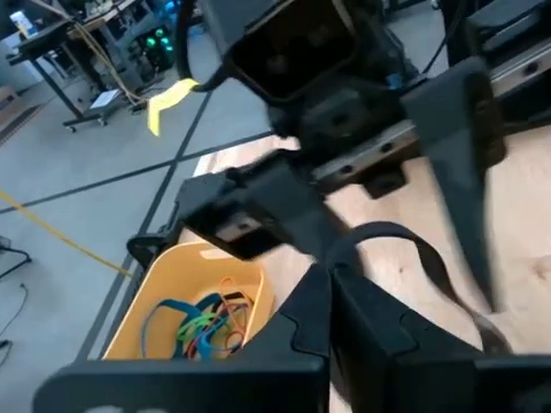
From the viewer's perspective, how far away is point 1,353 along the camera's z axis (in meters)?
1.921

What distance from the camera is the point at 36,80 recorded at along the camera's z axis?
522.0 centimetres

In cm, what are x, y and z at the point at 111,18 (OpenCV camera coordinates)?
(-176.4, -203.3, 409.8)

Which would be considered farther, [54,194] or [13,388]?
[54,194]

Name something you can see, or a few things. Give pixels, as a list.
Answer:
- black rubber band [428, 259]

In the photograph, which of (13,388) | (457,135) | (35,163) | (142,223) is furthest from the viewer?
(35,163)

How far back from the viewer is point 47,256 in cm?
247.2

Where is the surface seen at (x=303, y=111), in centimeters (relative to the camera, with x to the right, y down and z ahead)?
(1.2, -4.1, 16.0)

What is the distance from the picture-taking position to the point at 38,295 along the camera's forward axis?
2.187m

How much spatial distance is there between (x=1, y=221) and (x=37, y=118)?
8.599ft

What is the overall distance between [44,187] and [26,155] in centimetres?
121.4

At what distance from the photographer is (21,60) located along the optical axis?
3639mm

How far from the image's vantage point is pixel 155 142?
10.461ft

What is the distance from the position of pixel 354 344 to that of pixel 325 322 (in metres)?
0.014

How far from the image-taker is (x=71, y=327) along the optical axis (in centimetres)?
186.5

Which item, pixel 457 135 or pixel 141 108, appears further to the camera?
pixel 141 108

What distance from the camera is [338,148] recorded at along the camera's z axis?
6.62 inches

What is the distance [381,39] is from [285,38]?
1.61 inches
